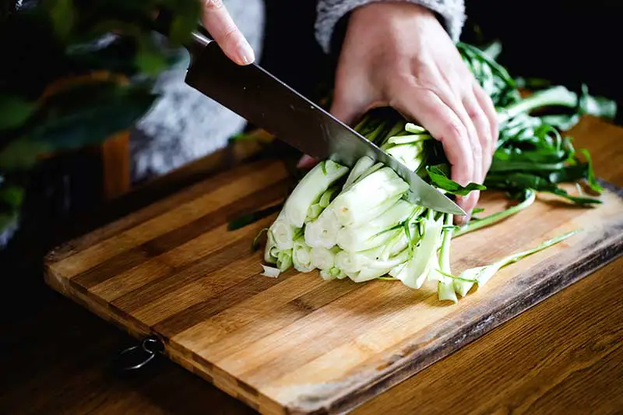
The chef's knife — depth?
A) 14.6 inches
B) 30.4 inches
B
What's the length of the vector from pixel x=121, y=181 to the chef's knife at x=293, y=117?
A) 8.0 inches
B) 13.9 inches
A
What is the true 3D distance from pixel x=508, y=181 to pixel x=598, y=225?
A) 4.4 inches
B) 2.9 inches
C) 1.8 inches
B
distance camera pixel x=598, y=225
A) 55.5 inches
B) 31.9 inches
B
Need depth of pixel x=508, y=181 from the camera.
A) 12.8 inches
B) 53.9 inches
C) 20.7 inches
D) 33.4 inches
D
